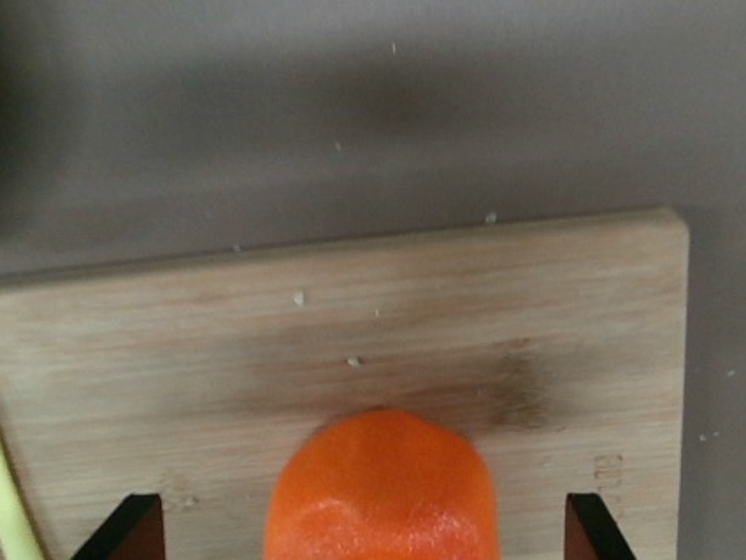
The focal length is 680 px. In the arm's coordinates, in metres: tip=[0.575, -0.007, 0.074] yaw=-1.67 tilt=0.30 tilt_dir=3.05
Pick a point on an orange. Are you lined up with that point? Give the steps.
Orange: pixel (383, 531)
Where the gripper would land: (376, 369)
Error right in the image ≈ 0.003 m
Error up in the image ≈ -0.017 m
Image right, in the arm's axes = (cos(yaw), sin(yaw)) = (cos(-1.67), sin(-1.67)) = (-0.099, -0.995)
Image up, in the arm's axes = (-sin(yaw), cos(yaw)) = (0.995, -0.099)
Move = error right × image right + error up × image up = 0.003 × (-0.099, -0.995) + (-0.017) × (0.995, -0.099) = (-0.017, -0.001) m
Goal = tip + move = (0.575, -0.007) + (-0.017, -0.001) = (0.558, -0.008) m
Distance to move = √((-0.017)² + (-0.001)²) = 0.017 m
Lined up (within 0.02 m)? 0.017 < 0.02, so yes
